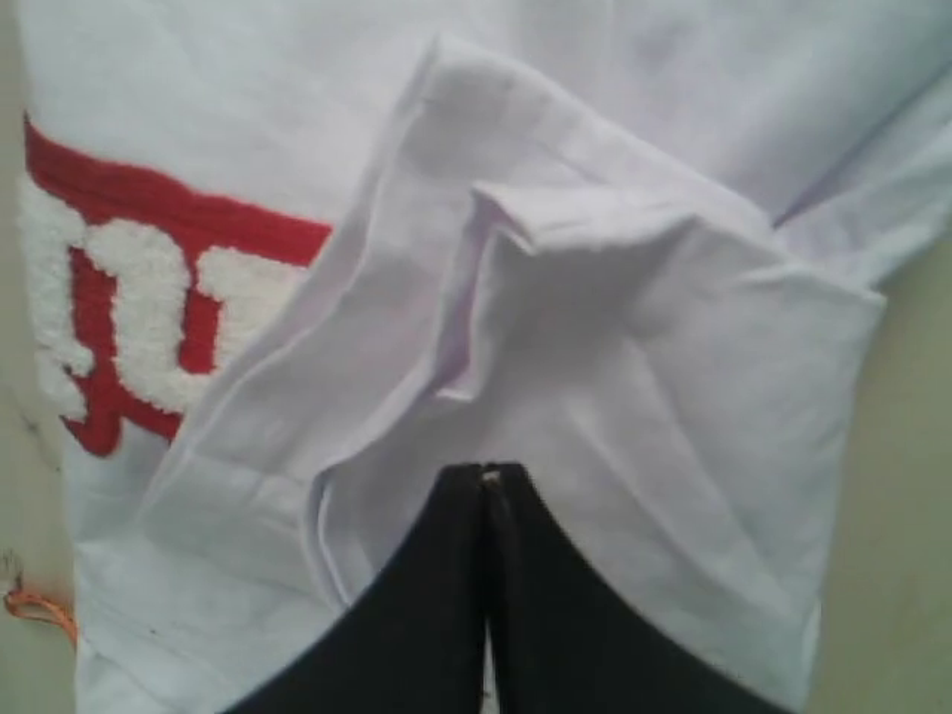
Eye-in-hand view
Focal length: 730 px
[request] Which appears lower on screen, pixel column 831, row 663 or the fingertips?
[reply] In the picture, pixel column 831, row 663 appears lower than the fingertips.
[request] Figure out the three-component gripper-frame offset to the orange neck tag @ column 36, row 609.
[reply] Roughly 17.7 cm to the left, 14.0 cm down and 13.7 cm forward.
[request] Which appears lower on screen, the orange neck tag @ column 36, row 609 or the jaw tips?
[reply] In the frame, the orange neck tag @ column 36, row 609 appears lower than the jaw tips.
